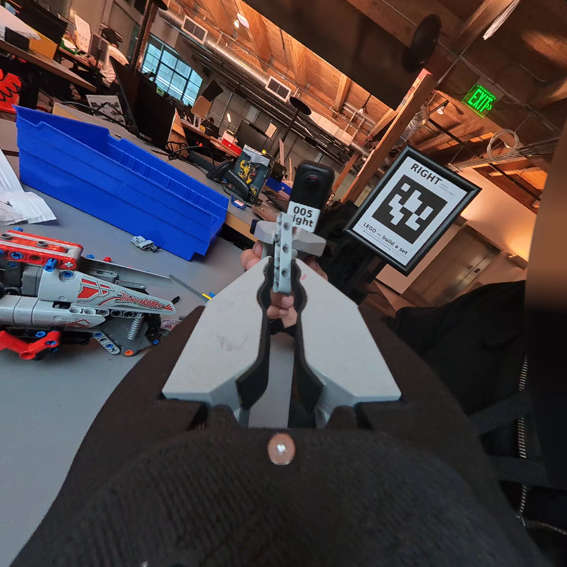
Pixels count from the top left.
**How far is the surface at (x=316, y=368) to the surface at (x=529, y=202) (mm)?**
6626

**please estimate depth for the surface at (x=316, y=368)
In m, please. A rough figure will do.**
0.07

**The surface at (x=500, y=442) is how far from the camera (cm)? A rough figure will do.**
22

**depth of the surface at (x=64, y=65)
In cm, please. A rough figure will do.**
366

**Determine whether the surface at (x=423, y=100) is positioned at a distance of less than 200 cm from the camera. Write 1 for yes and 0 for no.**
0

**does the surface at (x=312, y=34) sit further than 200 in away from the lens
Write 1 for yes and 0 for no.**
0

